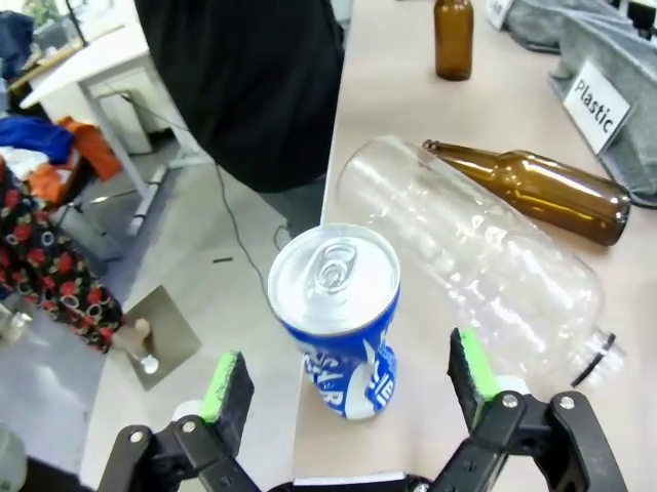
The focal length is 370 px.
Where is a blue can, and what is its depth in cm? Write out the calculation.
Position in the image: (334, 279)
Opposite edges: (278, 318), (389, 323)
Size in pixels = √((389 - 278)² + (323 - 318)²) = 111 px
Actual size ≈ 4.2 cm
Distance = focal length · actual size / size in pixels = 370 · 4.2 / 111 = 14.0 cm
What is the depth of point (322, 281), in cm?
14.4
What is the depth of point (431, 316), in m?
0.26
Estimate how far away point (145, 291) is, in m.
1.48
